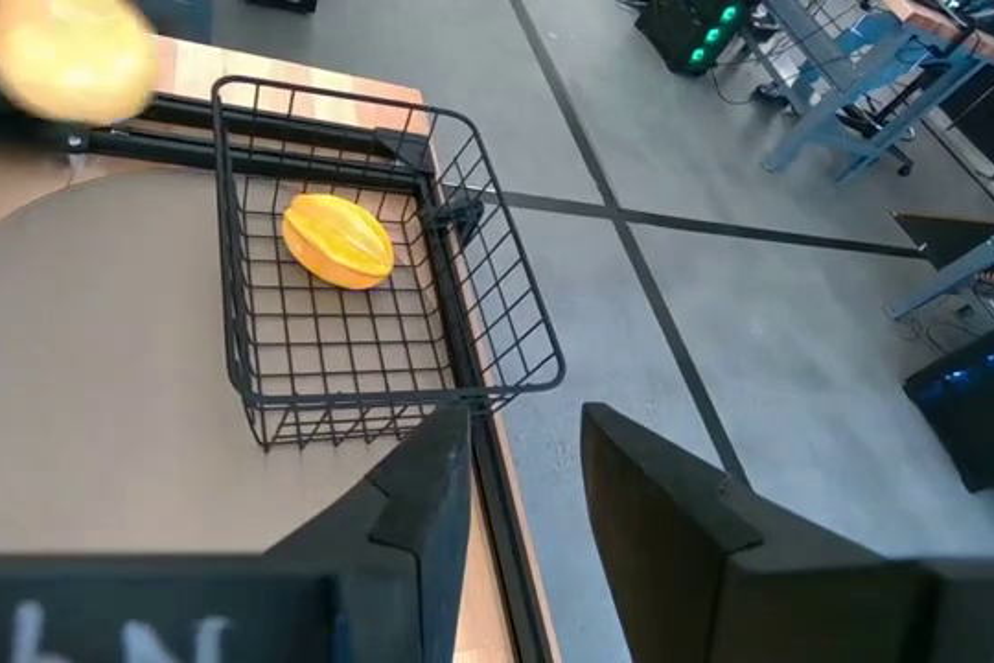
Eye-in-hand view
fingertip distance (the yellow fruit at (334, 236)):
0.428 m.
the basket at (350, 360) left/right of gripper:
Left.
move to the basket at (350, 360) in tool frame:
Left: 0.108 m, down: 0.142 m and forward: 0.364 m.
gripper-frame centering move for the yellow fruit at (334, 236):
Left: 0.124 m and down: 0.047 m.
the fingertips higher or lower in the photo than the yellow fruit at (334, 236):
Lower.
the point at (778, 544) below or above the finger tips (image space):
Below.
